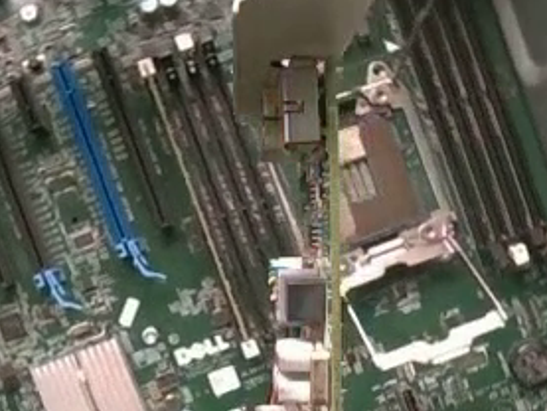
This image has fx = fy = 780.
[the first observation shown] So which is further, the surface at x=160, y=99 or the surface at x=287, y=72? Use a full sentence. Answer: Measured from the camera, the farther of the surface at x=160, y=99 and the surface at x=287, y=72 is the surface at x=160, y=99.
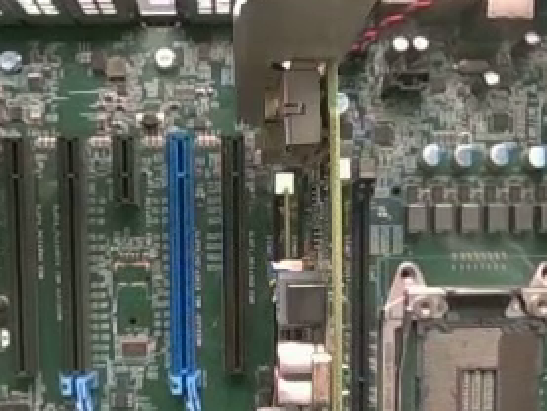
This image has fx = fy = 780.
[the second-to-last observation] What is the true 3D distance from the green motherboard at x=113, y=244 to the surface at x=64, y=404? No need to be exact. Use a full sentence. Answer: In the real scene, the green motherboard at x=113, y=244 and the surface at x=64, y=404 are separated by 80 mm, point to point.
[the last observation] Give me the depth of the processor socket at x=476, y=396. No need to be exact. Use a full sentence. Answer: The distance from the camera to the processor socket at x=476, y=396 is 303 mm.
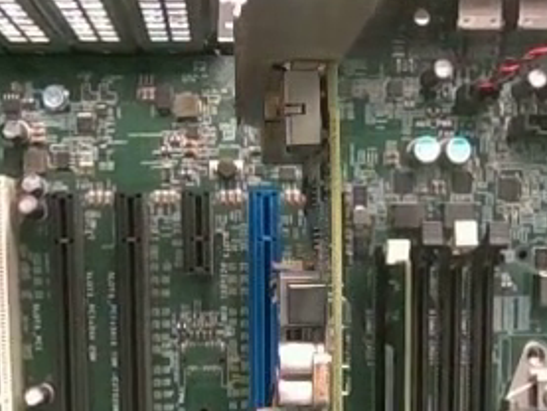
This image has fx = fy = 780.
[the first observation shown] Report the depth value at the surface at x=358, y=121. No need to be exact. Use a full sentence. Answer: Seen from the camera, the surface at x=358, y=121 lies at a depth of 387 mm.
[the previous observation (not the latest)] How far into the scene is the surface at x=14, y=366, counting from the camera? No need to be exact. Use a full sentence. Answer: The picture puts the surface at x=14, y=366 at a depth of 287 mm.
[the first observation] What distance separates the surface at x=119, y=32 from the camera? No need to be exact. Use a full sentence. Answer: Along the camera's viewing axis, the surface at x=119, y=32 is 386 mm out.
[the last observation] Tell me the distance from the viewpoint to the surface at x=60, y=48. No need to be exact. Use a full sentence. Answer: The range from the camera to the surface at x=60, y=48 is 239 mm.
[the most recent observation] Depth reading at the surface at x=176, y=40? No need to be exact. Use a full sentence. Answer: The surface at x=176, y=40 lies at roughly 234 mm from the camera.
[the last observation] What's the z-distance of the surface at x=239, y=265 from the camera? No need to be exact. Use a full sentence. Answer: The surface at x=239, y=265 has a depth from the camera of 245 mm.
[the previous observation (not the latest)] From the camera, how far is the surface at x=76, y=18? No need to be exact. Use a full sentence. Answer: As far as I can tell, the surface at x=76, y=18 is 295 mm from the camera.
